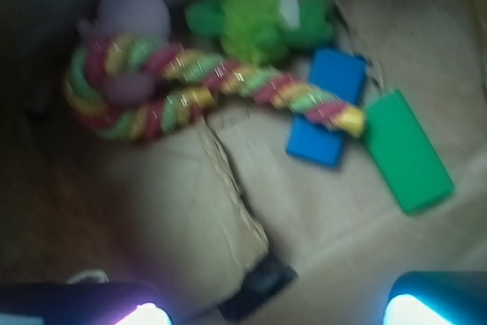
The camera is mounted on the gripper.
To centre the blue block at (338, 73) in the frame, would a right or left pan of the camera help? right
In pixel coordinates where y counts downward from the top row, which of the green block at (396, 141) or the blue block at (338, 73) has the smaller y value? the blue block
